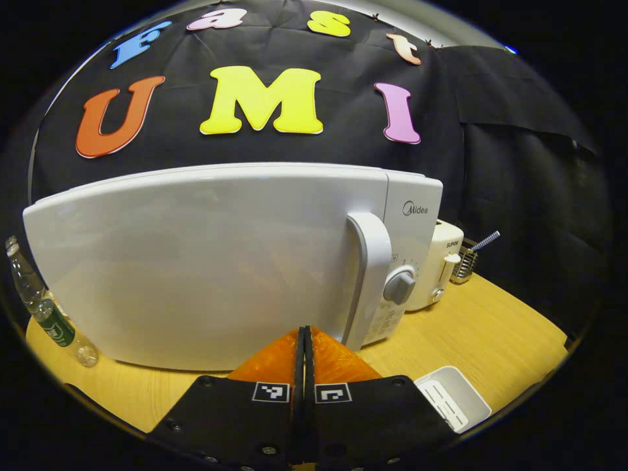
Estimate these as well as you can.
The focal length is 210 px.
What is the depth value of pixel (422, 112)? approximately 592 mm
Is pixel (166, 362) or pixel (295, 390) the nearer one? pixel (295, 390)
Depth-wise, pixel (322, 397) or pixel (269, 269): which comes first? pixel (322, 397)
